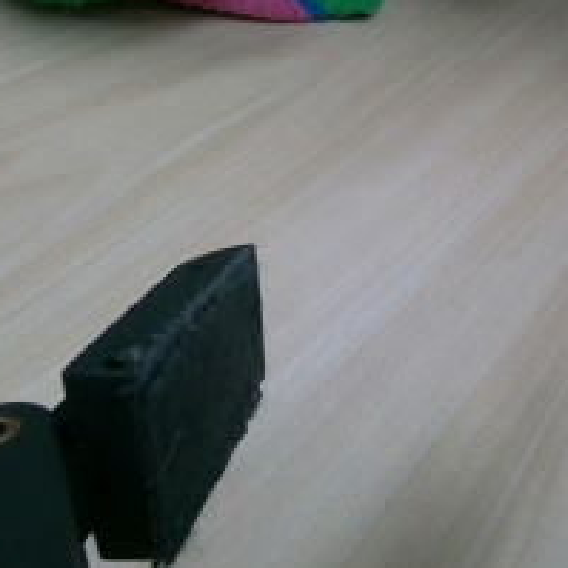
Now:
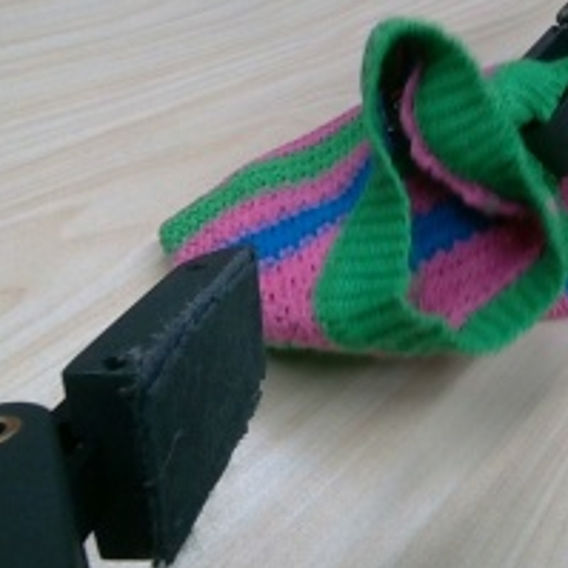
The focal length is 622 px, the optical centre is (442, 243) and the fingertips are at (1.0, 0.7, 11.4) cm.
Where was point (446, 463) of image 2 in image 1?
[426, 412]
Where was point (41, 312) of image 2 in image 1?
out of view
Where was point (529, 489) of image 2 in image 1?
[516, 434]
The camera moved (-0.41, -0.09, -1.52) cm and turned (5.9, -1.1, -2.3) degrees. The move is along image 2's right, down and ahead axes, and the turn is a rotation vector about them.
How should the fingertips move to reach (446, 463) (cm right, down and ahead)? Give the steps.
Match in image 1: (426, 412)
Lens distortion: small
Corrected for the turn = (426, 412) rotated by (-5.9, 1.1, 2.3) degrees = (429, 482)
Shift in y = 482 − 463 = 19 px
Pixels from centre = 482 − 243 = 239 px
Depth = (focal length × move down − pixels from centre × move ahead) / shift = (622 × (-0.09) − 239 × (-1.52)) / 19 = (-55.98 − (-363.28)) / 19 = 307.3 / 19 = 16.2 cm
Right of the camera = (x − centre x) × depth / focal length = (446 − 442) × 16.2 / 622 = 0.1 cm
Down from the camera = (y − centre y) × depth / focal length = (463 − 243) × 16.2 / 622 = 5.7 cm
From the fingertips = (right, down, depth) − fingertips = (0.1, 5.7, 16.2) − (1.0, 0.7, 11.4) = (-0.9, 5.0, 4.8) cm
Between the fingers? no
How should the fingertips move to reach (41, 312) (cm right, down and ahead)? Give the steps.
Match in image 1: out of view, so can't triangulate
Depth ≈ 17.7 cm
Right of the camera = (x − centre x) × depth / focal length = (41 − 442) × 17.7 / 622 = -11.4 cm
Down from the camera = (y − centre y) × depth / focal length = (312 − 243) × 17.7 / 622 = 2.0 cm
From the fingertips = (right, down, depth) − fingertips = (-11.4, 2.0, 17.7) − (1.0, 0.7, 11.4) = (-12.4, 1.3, 6.3) cm
Between the fingers? no
